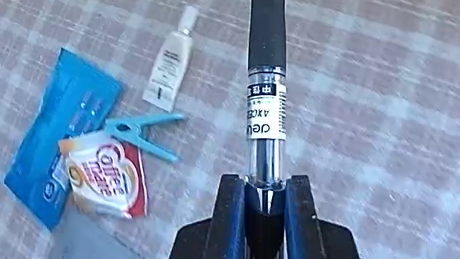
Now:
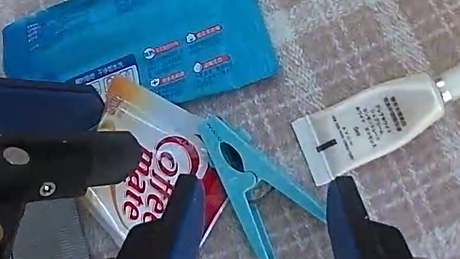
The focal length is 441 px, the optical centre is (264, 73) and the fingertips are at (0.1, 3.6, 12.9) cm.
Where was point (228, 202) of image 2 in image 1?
[139, 149]
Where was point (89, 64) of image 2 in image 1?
[52, 154]
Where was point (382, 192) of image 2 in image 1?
[196, 90]
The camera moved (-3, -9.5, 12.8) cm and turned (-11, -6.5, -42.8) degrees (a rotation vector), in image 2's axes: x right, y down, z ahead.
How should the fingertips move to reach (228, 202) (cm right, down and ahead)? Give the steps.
Same point in image 1: (139, 149)
Lens distortion: small
Without the rotation = (139, 149) rotated by (11, 6.5, 42.8) degrees = (199, -15)
Shift in y = -15 − 202 = -217 px
Pixels from centre = -15 − 73 = -88 px
Depth = (focal length × move down − pixels from centre × move ahead) ÷ shift = (441 × (-9.5) − (-88) × 12.8) ÷ (-217) = (-4189.5 − (-1126.4)) ÷ (-217) = -3063.1 ÷ (-217) = 14.1 cm
Right of the camera = (x − centre x) × depth ÷ focal length = (228 − 264) × 14.1 ÷ 441 = -1.2 cm
Down from the camera = (y − centre y) × depth ÷ focal length = (202 − 73) × 14.1 ÷ 441 = 4.1 cm
Offset = (right, down, depth) − fingertips = (-1.2, 4.1, 14.1) − (0.1, 3.6, 12.9) = (-1.3, 0.5, 1.2) cm
Between the fingers? maybe
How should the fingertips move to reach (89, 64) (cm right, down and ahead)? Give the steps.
Same point in image 1: (52, 154)
Lens distortion: too large to triangulate
Depth ≈ 16.6 cm
Right of the camera ≈ -7.0 cm
Down from the camera ≈ -0.3 cm
Offset = (right, down, depth) − fingertips = (-7.0, -0.3, 16.6) − (0.1, 3.6, 12.9) = (-7.1, -3.9, 3.7) cm
Between the fingers? no
